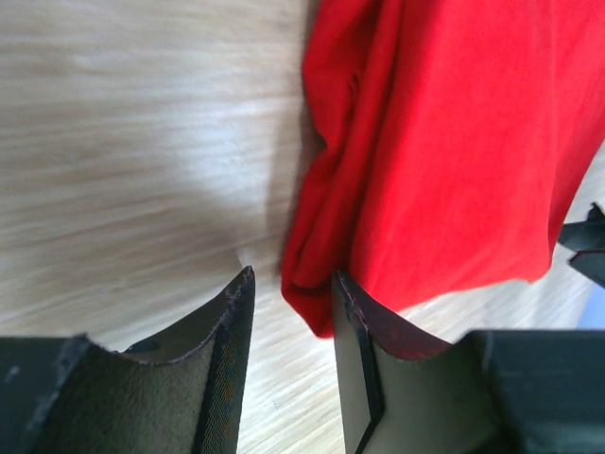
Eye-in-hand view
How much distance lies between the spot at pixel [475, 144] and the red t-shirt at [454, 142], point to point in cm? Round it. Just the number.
2
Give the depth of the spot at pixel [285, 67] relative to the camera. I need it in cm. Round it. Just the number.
13
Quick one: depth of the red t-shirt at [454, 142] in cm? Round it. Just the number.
16
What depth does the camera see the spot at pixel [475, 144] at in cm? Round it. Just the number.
17
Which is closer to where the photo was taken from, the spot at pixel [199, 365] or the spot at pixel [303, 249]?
spot at pixel [199, 365]
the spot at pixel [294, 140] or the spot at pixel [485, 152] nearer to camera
spot at pixel [294, 140]
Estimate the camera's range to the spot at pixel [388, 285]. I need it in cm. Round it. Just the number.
17
